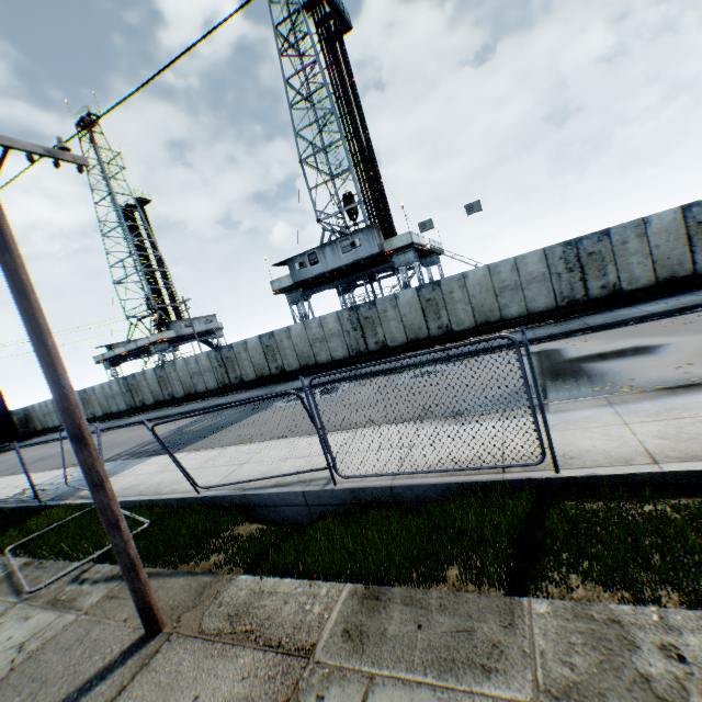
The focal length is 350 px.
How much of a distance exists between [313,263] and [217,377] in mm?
10795

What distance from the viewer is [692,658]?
8.32 feet

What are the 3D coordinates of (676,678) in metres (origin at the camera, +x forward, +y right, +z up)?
(2.45, 2.27, -2.29)

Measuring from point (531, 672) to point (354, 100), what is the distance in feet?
114

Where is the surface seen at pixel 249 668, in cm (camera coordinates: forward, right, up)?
(349, -101, -316)

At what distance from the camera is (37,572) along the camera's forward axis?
686 centimetres

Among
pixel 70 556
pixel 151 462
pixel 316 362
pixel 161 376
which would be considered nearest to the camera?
pixel 70 556

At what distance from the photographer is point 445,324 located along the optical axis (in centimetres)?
1848

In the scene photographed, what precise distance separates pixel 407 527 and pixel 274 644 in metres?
2.23

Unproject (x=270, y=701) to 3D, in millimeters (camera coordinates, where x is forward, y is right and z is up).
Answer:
(3115, -716, -3110)

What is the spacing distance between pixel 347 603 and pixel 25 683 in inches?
156

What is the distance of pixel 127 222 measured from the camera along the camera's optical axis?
47.4 meters

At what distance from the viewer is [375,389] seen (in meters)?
14.3

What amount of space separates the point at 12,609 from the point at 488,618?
756 centimetres

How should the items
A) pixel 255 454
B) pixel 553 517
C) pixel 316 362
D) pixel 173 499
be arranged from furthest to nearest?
1. pixel 316 362
2. pixel 255 454
3. pixel 173 499
4. pixel 553 517

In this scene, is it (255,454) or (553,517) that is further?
(255,454)

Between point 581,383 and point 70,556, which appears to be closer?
point 70,556

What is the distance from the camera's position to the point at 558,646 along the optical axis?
2.87 metres

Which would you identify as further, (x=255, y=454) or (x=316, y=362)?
(x=316, y=362)

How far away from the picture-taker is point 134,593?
166 inches

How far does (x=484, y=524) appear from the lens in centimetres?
462

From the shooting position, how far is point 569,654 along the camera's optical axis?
2.79 meters

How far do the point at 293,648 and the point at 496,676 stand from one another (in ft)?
6.41
